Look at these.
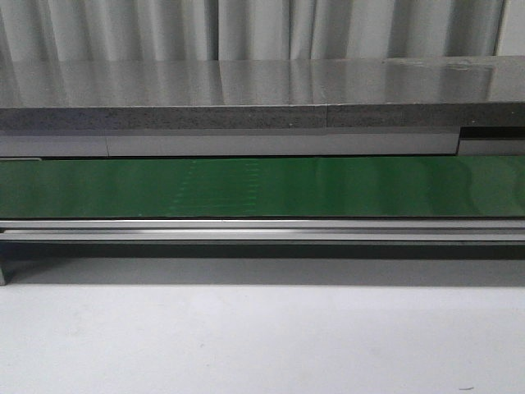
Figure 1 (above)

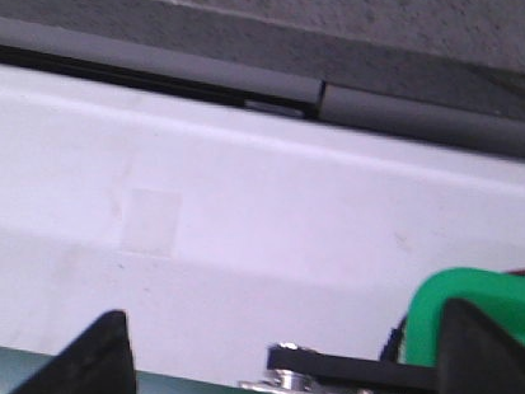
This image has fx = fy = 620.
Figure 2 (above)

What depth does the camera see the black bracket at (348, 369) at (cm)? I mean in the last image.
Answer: 28.6cm
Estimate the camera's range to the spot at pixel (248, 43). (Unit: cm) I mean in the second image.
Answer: 34.5cm
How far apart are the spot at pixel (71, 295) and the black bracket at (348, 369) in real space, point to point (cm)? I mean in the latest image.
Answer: 15.6cm
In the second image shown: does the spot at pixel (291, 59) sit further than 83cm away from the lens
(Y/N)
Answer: N
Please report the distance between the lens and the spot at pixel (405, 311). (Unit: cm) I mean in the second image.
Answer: 35.8cm
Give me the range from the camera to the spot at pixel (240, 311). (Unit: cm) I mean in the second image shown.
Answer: 35.0cm
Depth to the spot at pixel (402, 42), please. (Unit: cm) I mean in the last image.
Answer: 33.1cm
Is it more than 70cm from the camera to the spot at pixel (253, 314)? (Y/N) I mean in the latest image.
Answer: N
